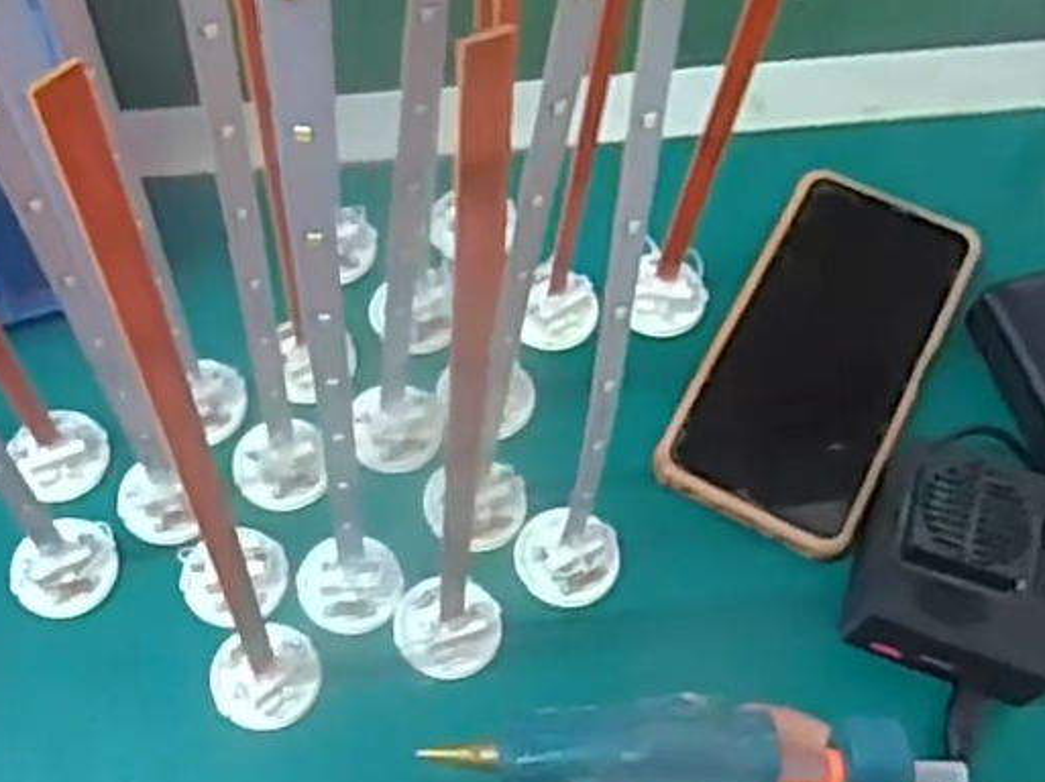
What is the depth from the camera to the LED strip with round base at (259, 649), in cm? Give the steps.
Opposite edges: (32, 90), (285, 730)
True span across the view ~ 17.6 cm
Span in the image = sqrt((285 - 32)**2 + (730 - 90)**2) = 688 px
Focal length ~ 1200 px
Distance from the camera = focal length * true span / span in the image = 1200 * 17.6 / 688 = 30.7 cm
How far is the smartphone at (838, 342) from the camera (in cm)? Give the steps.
Opposite edges: (901, 200), (739, 524)
True span across the view ~ 14.7 cm
Span in the image = sqrt((901 - 739)**2 + (524 - 200)**2) = 362 px
Distance from the camera = focal length * true span / span in the image = 1200 * 14.7 / 362 = 48.7 cm
